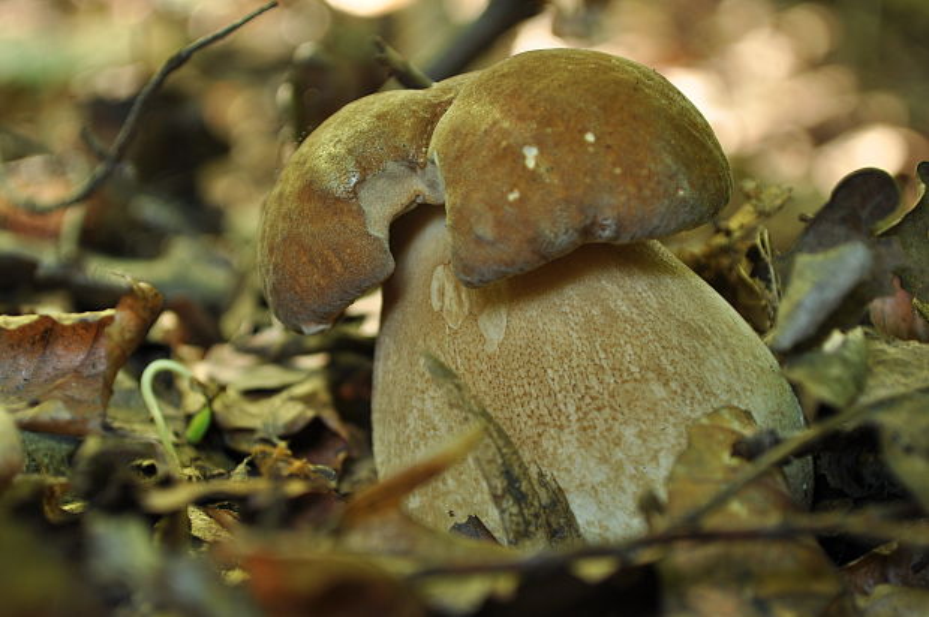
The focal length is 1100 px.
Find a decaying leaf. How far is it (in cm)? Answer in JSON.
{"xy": [838, 261], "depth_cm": 19.5}
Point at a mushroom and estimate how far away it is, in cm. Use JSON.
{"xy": [525, 279], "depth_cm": 23.3}
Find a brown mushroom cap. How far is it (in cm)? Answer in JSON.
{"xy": [489, 175], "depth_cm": 20.9}
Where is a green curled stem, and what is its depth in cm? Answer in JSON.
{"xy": [158, 408], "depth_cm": 26.3}
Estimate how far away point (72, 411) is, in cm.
24.4
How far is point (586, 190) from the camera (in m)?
0.205
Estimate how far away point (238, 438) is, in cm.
28.4
